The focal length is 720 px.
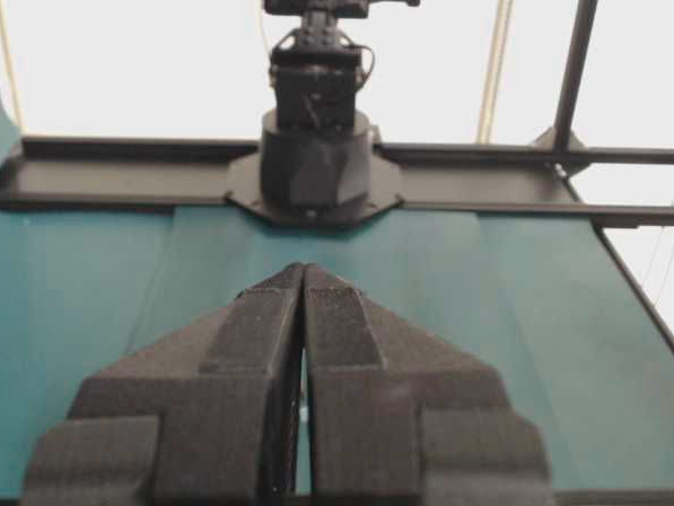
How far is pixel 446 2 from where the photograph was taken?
0.802 meters

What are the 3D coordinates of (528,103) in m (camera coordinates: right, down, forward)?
(0.229, -0.179, 0.860)

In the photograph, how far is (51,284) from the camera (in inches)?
21.79

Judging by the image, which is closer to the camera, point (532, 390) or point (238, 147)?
point (532, 390)

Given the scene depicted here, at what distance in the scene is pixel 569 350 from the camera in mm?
510

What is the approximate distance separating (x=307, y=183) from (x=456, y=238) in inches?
5.51

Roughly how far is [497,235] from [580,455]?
0.868 ft

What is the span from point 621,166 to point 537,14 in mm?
194

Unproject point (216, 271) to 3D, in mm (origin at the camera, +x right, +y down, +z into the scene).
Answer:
(-95, 15, 566)

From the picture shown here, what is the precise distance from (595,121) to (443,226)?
1.170ft

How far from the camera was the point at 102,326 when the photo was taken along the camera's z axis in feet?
1.659

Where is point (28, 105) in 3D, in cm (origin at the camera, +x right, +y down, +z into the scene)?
(-36.5, -17.5, 83.9)

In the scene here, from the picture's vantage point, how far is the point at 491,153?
0.785 meters

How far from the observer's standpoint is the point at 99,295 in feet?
1.777

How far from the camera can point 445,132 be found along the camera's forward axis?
0.883m

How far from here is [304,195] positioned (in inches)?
25.28

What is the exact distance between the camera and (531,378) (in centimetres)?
47.4

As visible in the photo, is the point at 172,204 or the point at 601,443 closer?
the point at 601,443

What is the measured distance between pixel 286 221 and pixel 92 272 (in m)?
0.168

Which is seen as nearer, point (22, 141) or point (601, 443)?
point (601, 443)

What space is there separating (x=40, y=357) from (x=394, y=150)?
0.440m
